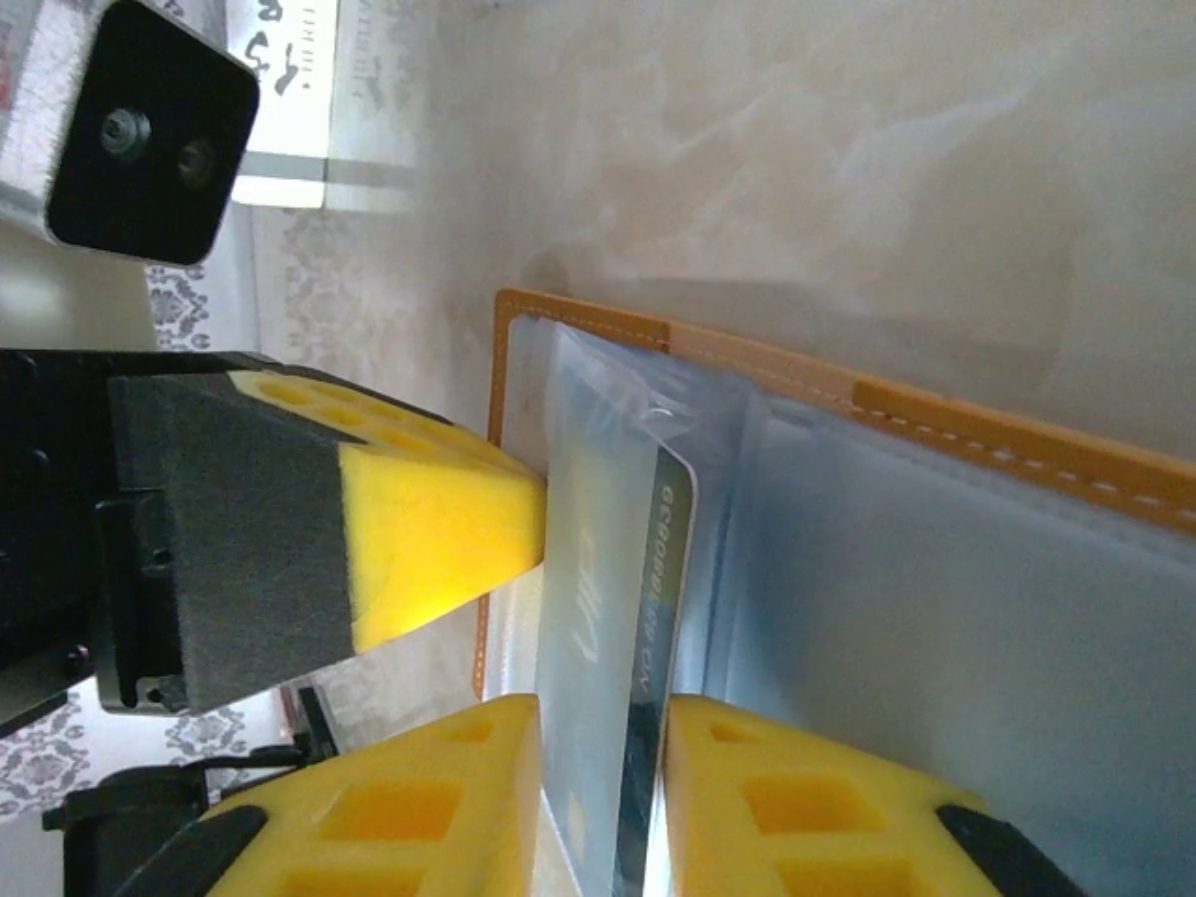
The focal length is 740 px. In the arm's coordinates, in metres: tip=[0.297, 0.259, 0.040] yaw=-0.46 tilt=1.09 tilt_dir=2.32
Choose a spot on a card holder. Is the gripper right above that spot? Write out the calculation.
Card holder: pixel (924, 606)
Going straight down, the gripper lands at: (652, 719)
Error right in the image ≈ 0.030 m
Error up in the image ≈ 0.023 m
Image right, in the arm's axes = (cos(yaw), sin(yaw)) = (cos(-0.46), sin(-0.46)) = (0.896, -0.444)
Image up, in the arm's axes = (-sin(yaw), cos(yaw)) = (0.444, 0.896)
Move = error right * image right + error up * image up = 0.030 * (0.896, -0.444) + 0.023 * (0.444, 0.896) = (0.037, 0.007) m
New position = tip + move = (0.297, 0.259) + (0.037, 0.007) = (0.334, 0.266) m
Length of the move = sqrt(0.037^2 + 0.007^2) = 0.038 m
Lined up (within 0.02 m)? 0.038 >= 0.02, so no
